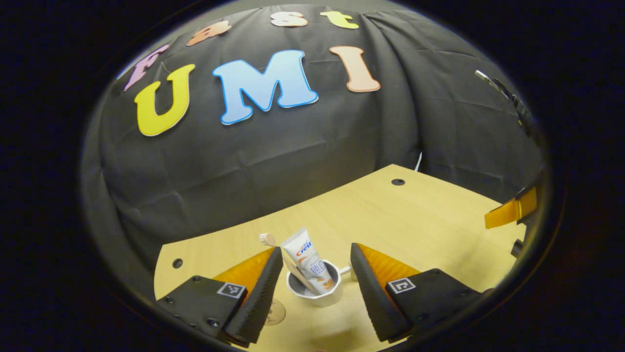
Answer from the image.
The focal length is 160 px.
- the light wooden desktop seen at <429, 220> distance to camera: 348 mm
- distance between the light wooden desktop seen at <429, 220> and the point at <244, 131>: 713 mm
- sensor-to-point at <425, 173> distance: 789 mm
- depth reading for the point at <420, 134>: 751 mm
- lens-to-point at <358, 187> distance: 622 mm
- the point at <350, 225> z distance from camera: 424 mm
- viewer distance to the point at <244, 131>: 514 mm
